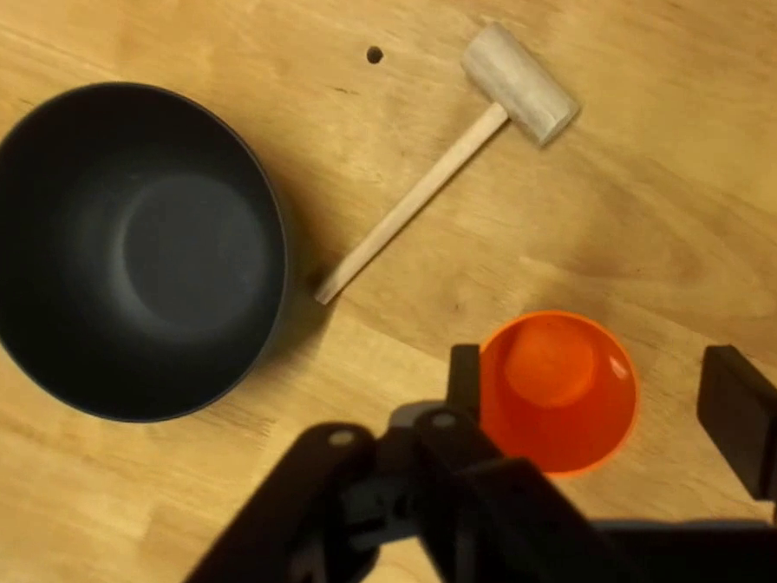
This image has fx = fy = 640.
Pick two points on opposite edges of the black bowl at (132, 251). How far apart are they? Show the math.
True size ≈ 17.3 cm
Edge pixels: (91, 85), (165, 420)
Size in the image = √((165 - 91)² + (420 - 85)²) = 343 px
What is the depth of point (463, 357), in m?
0.15
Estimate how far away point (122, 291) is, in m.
0.39
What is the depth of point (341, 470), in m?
0.11
